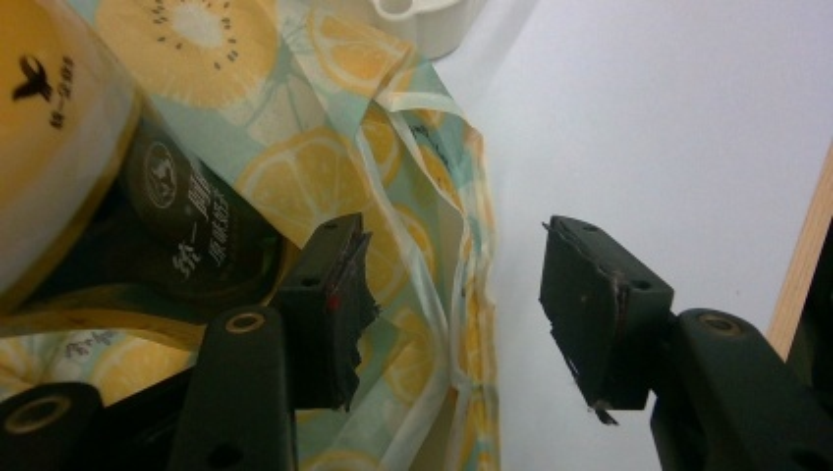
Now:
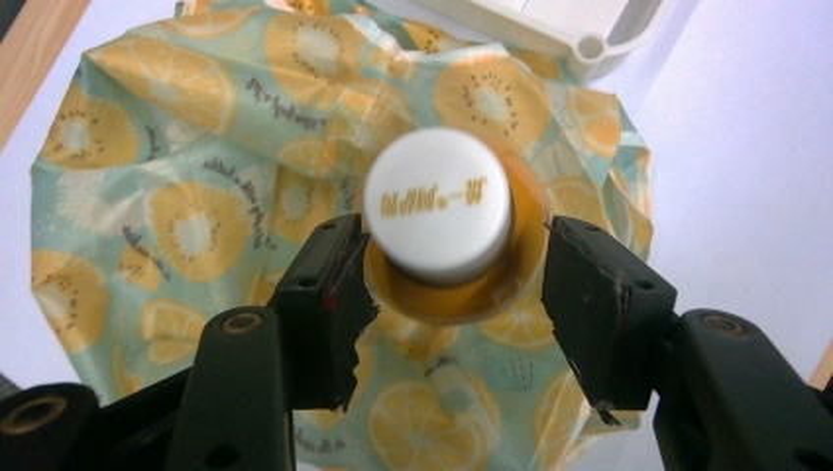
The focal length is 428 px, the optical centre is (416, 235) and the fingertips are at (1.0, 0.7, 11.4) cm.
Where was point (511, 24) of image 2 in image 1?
out of view
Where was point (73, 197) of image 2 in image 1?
out of view
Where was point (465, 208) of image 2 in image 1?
out of view
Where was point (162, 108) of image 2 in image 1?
out of view
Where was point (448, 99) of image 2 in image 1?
[123, 9]
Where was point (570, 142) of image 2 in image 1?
[305, 72]
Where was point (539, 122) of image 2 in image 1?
[267, 50]
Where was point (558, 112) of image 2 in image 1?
[290, 32]
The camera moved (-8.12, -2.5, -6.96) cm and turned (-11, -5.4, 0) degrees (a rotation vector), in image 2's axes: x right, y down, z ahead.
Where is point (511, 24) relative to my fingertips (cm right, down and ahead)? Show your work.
Match in image 1: out of view, so can't triangulate
Depth ~ 22.5 cm
Right of the camera = (x - centre x) * depth / focal length = (511 - 416) * 22.5 / 428 = 5.0 cm
Down from the camera = (y - centre y) * depth / focal length = (24 - 235) * 22.5 / 428 = -11.1 cm
Offset = (right, down, depth) - fingertips = (5.0, -11.1, 22.5) - (1.0, 0.7, 11.4) = (4.0, -11.8, 11.1) cm
Between the fingers? no
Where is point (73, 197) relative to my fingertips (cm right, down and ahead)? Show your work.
Match in image 1: out of view, so can't triangulate
Depth ~ 17.9 cm
Right of the camera ~ -14.5 cm
Down from the camera ~ -1.6 cm
Offset = (right, down, depth) - fingertips = (-14.5, -1.6, 17.9) - (1.0, 0.7, 11.4) = (-15.5, -2.3, 6.5) cm
Between the fingers? no
